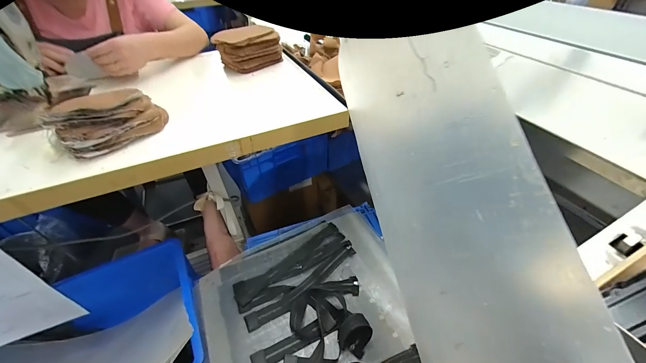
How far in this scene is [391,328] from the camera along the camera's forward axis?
1.794 ft

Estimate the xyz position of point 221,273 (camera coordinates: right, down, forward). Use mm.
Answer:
(-245, 223, 660)

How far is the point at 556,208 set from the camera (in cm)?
14.0

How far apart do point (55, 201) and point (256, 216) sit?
78.5cm

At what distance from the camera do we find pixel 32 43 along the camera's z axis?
1.859 feet

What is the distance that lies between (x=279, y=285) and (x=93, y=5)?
0.988m

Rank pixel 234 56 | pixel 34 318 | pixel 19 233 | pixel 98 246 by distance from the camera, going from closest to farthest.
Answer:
pixel 34 318 → pixel 234 56 → pixel 19 233 → pixel 98 246

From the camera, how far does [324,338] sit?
1.765 ft

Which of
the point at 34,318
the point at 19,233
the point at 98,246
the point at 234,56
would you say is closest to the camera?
the point at 34,318

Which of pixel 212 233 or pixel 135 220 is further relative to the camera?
pixel 135 220

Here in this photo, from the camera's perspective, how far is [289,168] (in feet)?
3.358

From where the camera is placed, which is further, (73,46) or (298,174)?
(298,174)

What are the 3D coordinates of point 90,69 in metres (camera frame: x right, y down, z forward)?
(-0.627, -0.304, 0.740)

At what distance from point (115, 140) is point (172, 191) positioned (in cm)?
125.6

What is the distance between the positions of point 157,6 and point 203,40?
17.0 cm

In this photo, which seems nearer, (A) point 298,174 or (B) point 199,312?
(B) point 199,312

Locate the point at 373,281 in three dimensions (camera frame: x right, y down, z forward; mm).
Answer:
(115, 230, 628)

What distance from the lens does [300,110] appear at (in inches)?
26.48

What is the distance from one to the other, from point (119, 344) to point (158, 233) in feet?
1.371

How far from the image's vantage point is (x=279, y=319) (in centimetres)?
58.1

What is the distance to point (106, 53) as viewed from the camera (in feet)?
2.160

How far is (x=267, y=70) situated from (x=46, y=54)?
1.657 ft

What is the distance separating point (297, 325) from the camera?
546 mm
